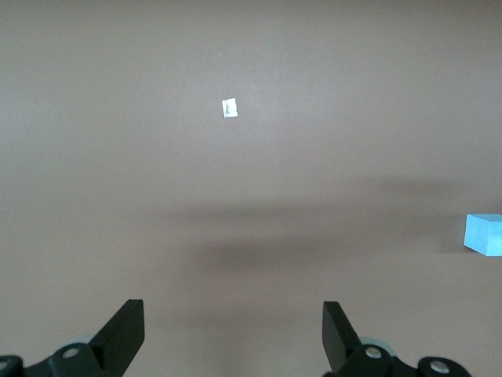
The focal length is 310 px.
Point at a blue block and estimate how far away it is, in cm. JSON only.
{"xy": [483, 228], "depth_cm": 54.2}
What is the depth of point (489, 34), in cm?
51.2
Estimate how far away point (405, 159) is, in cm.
55.2
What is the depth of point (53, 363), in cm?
9.9
